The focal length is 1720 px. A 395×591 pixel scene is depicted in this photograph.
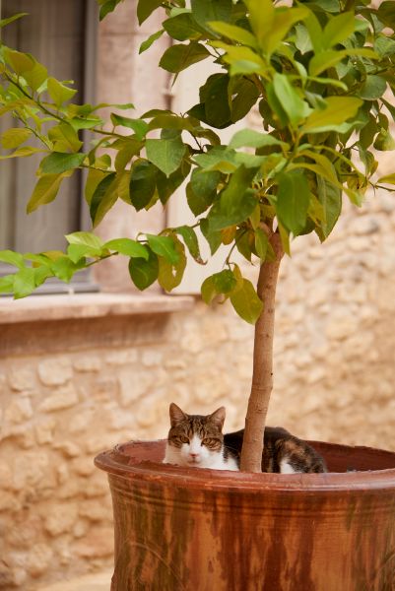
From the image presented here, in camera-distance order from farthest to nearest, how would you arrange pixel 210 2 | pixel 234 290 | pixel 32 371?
pixel 32 371, pixel 234 290, pixel 210 2

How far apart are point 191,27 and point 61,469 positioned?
3491 mm

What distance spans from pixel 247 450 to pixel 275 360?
3.86 m

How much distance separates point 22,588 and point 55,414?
614 millimetres

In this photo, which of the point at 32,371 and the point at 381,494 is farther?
the point at 32,371

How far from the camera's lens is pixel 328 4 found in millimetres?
2875

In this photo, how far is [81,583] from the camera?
6.18 metres

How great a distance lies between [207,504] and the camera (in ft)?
10.0

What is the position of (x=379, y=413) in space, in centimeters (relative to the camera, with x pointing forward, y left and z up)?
(840, -89, -57)

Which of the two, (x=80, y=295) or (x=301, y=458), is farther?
(x=80, y=295)

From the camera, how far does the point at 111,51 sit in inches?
259

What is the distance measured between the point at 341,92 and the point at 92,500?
11.8 ft

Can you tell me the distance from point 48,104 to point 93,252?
442 millimetres

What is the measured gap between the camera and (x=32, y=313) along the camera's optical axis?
226 inches

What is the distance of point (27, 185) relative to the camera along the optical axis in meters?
6.41

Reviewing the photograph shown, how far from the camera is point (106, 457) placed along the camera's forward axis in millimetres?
3383

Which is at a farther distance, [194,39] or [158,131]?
[158,131]

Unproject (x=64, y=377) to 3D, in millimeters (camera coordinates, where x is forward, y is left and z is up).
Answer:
(6054, 468, -289)

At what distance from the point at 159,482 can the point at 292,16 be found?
4.00ft

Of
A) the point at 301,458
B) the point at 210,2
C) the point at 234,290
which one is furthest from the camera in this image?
the point at 301,458

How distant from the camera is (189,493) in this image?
3059 mm

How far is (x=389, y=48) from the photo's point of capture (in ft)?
9.94

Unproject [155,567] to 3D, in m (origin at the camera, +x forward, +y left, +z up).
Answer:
(3.17, 0.08, -0.50)
